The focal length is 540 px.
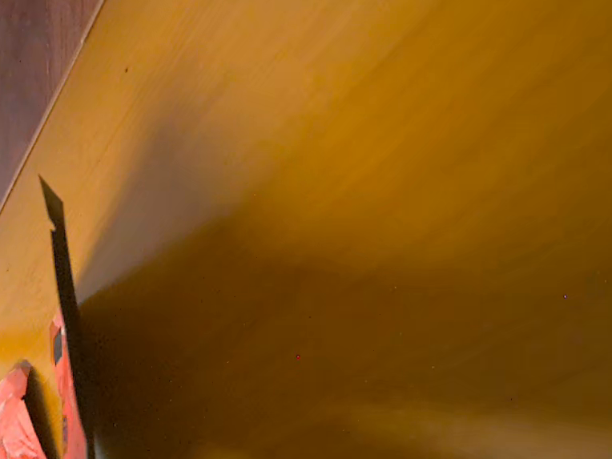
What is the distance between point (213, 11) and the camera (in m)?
0.12

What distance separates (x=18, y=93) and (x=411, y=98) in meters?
0.15

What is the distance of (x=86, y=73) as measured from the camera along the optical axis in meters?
0.15

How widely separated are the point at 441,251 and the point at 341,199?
0.02 metres

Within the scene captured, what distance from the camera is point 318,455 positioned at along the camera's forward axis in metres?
0.11

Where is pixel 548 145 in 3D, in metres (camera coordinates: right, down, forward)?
(0.028, -0.009, 0.087)

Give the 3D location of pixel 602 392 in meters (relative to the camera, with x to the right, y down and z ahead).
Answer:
(0.035, 0.020, 0.085)

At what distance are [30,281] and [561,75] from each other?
0.482ft

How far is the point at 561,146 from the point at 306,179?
36 mm

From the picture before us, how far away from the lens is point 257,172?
11.0cm

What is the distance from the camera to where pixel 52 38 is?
0.549 ft

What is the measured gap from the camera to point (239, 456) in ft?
0.38

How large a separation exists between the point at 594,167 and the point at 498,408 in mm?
32

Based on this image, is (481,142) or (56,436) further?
(56,436)

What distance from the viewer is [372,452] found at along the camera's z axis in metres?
0.10

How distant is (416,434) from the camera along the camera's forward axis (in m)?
0.10

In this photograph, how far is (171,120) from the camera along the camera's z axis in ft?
0.41

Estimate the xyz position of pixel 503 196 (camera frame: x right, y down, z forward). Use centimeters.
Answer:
(2.4, -0.4, 8.9)
